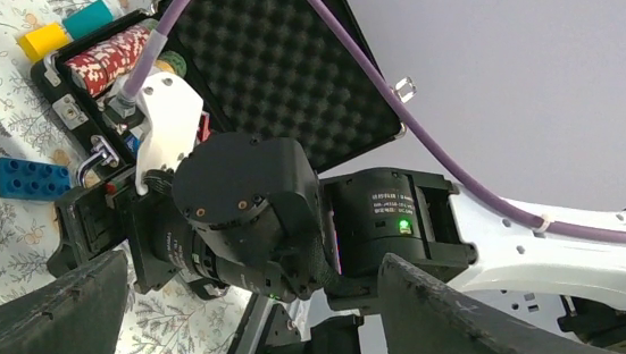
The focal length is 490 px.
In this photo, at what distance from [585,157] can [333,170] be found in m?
0.358

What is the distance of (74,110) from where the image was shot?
42.5 cm

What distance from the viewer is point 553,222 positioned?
33.2 cm

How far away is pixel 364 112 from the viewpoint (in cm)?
65.6

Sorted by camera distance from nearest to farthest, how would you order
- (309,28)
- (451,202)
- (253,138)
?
(253,138) < (451,202) < (309,28)

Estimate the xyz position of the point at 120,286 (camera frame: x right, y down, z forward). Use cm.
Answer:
(-5.5, 3.2, 13.4)

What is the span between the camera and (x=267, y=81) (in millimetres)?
630

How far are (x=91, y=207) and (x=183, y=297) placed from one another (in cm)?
24.1

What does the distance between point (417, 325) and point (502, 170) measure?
0.705 m

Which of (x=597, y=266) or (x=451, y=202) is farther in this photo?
(x=597, y=266)

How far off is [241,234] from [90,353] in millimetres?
138

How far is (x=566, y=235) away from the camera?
337 millimetres

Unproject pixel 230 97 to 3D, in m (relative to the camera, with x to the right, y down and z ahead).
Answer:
(-0.110, -0.104, 0.637)

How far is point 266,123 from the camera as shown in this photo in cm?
65.9

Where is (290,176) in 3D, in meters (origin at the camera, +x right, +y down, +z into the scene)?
(-0.012, 0.000, 0.239)

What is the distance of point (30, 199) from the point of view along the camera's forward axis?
1.243 ft

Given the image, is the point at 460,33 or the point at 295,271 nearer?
the point at 295,271

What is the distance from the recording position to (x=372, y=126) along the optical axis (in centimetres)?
66.6

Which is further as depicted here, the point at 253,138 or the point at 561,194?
the point at 561,194

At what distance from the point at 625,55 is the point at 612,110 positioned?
0.074 metres

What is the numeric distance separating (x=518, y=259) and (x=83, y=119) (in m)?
0.369

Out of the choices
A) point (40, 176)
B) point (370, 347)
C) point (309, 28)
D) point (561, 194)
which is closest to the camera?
point (40, 176)

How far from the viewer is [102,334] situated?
0.387 feet
